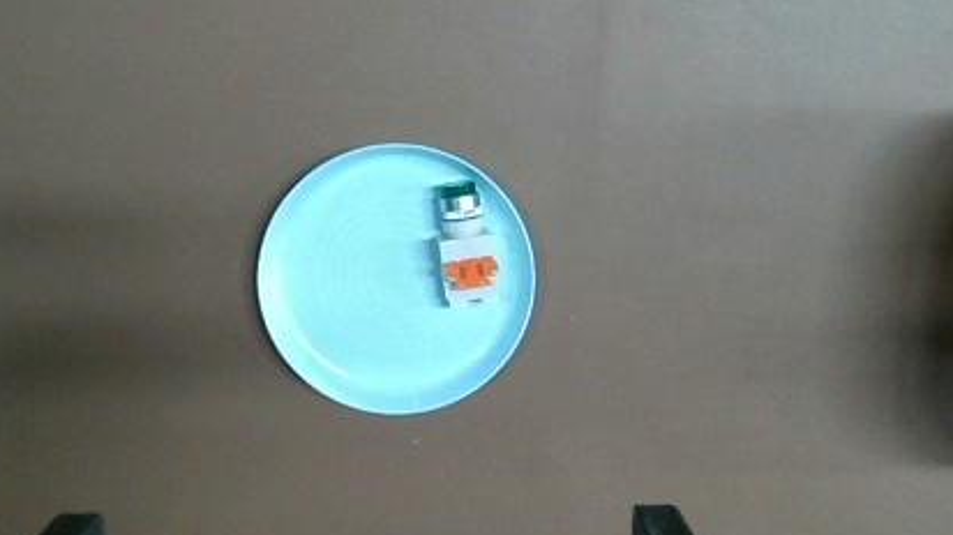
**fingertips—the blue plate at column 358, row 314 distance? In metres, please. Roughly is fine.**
Estimated at 0.45 metres.

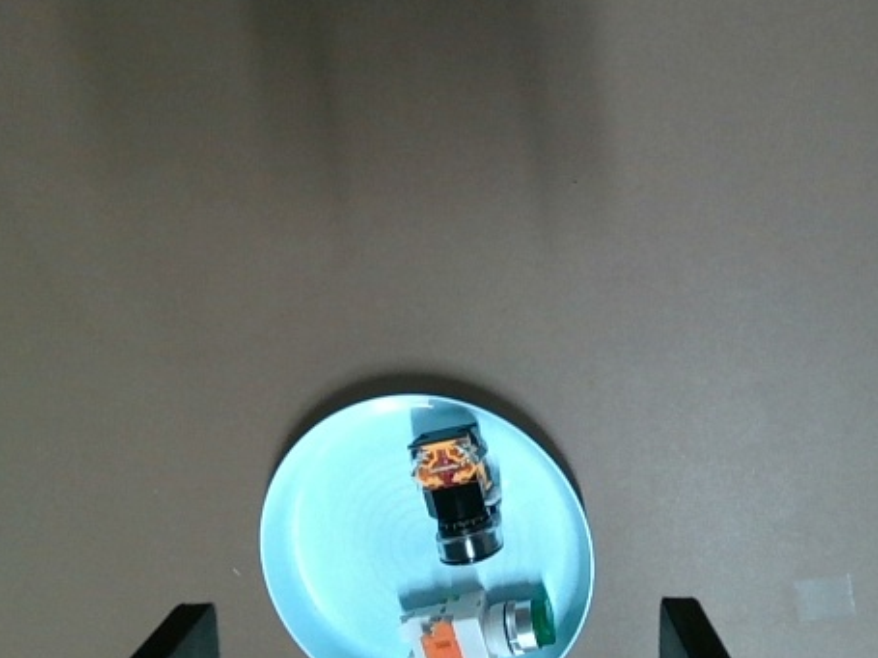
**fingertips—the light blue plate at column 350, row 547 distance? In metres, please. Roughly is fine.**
Estimated at 0.27 metres.

